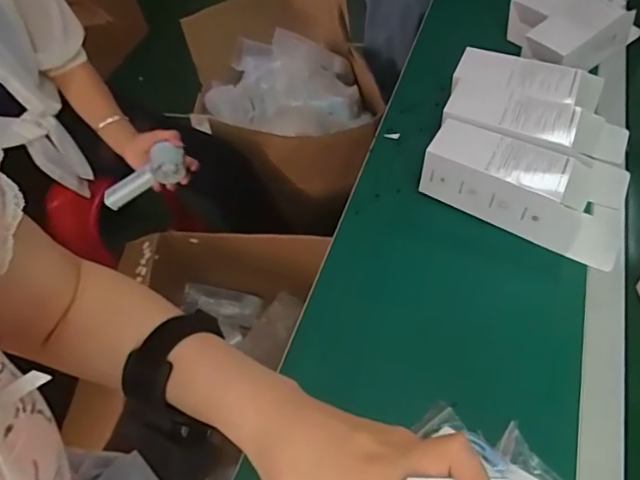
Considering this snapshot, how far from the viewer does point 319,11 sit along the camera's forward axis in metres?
1.355

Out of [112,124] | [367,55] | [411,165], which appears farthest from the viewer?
[367,55]

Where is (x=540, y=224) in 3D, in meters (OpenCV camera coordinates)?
(0.257, -0.019, 0.556)

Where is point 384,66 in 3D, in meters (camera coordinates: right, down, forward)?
(0.164, -0.437, 1.235)

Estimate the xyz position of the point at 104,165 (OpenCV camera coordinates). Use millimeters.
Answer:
(-419, -154, 1085)

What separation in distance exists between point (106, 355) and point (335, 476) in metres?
0.186

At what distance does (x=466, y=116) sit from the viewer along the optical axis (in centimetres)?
60.8

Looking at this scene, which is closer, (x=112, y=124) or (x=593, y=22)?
(x=593, y=22)

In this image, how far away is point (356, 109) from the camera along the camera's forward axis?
1272 mm

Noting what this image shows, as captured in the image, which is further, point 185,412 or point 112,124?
point 112,124

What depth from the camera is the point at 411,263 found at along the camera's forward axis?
24.07 inches

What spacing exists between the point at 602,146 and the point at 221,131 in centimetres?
75.5

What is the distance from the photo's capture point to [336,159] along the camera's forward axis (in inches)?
41.15

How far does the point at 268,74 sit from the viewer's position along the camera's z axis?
1339 millimetres

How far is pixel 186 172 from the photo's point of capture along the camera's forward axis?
0.949m

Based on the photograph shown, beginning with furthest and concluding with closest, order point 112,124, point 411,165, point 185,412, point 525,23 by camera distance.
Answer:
1. point 112,124
2. point 525,23
3. point 411,165
4. point 185,412

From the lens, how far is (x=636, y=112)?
33.61 inches

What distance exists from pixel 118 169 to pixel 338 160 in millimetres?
442

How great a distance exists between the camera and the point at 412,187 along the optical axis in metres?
0.643

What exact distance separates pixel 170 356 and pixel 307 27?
4.223 feet

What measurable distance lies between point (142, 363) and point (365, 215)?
35.3cm

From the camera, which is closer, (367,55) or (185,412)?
(185,412)

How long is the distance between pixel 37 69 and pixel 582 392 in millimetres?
999
